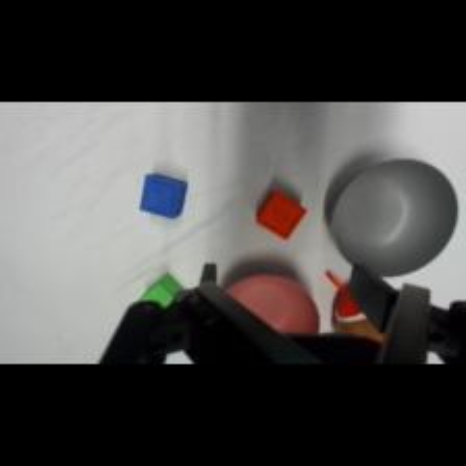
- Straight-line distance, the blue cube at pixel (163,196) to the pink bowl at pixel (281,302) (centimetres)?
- 28.0 centimetres
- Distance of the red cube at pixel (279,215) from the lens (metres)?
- 0.385 metres
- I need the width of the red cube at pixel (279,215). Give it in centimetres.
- 5.8 centimetres
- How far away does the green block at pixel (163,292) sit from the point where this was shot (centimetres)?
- 42.3 centimetres
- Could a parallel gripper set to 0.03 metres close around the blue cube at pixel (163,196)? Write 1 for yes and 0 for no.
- 0
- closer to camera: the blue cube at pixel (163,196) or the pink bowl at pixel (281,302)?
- The blue cube
